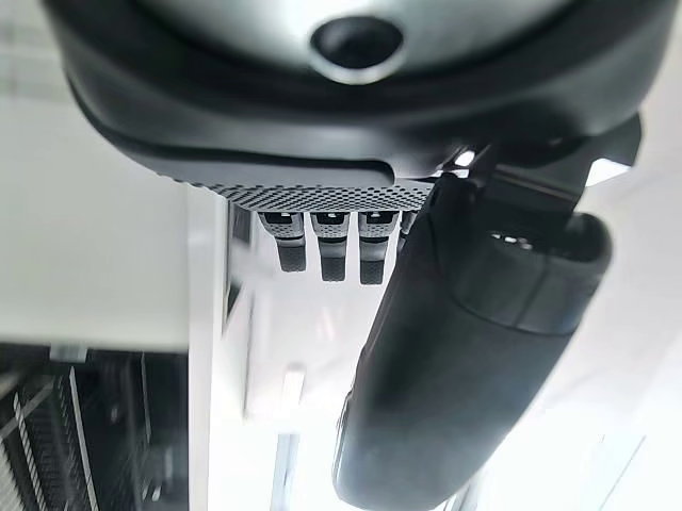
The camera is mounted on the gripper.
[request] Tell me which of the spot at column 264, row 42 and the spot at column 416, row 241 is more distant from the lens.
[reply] The spot at column 416, row 241 is further.
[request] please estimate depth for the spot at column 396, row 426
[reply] It's about 76 mm away.
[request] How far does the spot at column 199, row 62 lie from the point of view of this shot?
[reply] Close to 47 mm.
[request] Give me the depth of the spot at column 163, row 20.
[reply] Roughly 43 mm.
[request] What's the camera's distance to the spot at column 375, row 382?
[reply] Looks like 76 mm.
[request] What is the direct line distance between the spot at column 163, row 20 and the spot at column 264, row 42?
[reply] roughly 14 mm
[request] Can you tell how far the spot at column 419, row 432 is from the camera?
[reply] Its depth is about 75 mm.
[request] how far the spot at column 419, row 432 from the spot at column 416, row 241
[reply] roughly 45 mm
